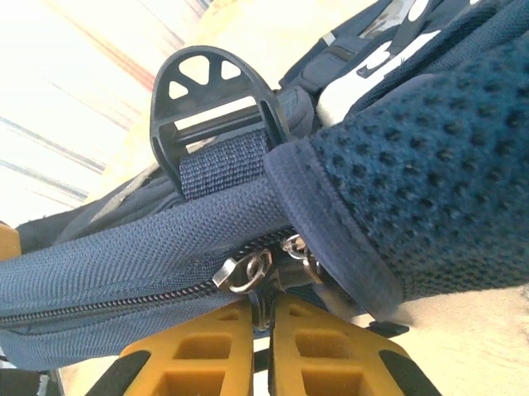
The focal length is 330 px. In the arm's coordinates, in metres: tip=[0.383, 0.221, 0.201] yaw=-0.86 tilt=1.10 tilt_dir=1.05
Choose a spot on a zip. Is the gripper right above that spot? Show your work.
Zip: at (121, 305)
Spot straight below the gripper: (264, 313)
Gap right in the image ~ -0.029 m
Gap up in the image ~ 0.000 m
Image right, in the arm's axes = (cos(yaw), sin(yaw)) = (cos(-0.86), sin(-0.86)) = (0.652, -0.758)
Image up, in the arm's axes = (-sin(yaw), cos(yaw)) = (0.758, 0.652)
Move = gap right * image right + gap up * image up = -0.029 * (0.652, -0.758) + 0.000 * (0.758, 0.652) = (-0.019, 0.022) m
Goal = tip + move = (0.383, 0.221) + (-0.019, 0.022) = (0.364, 0.243) m
Length of the move = sqrt((-0.019)**2 + 0.022**2) = 0.029 m
Lined up (within 0.02 m)? 0.029 >= 0.02, so no
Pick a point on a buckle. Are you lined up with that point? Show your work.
Buckle: at (169, 140)
Spot straight below the gripper: (264, 313)
Gap right in the image ~ -0.013 m
Gap up in the image ~ 0.047 m
Image right, in the arm's axes = (cos(yaw), sin(yaw)) = (cos(-0.86), sin(-0.86)) = (0.652, -0.758)
Image up, in the arm's axes = (-sin(yaw), cos(yaw)) = (0.758, 0.652)
Move = gap right * image right + gap up * image up = -0.013 * (0.652, -0.758) + 0.047 * (0.758, 0.652) = (0.027, 0.040) m
Goal = tip + move = (0.383, 0.221) + (0.027, 0.040) = (0.410, 0.261) m
Length of the move = sqrt(0.027**2 + 0.040**2) = 0.048 m
Lined up (within 0.02 m)? 0.048 >= 0.02, so no
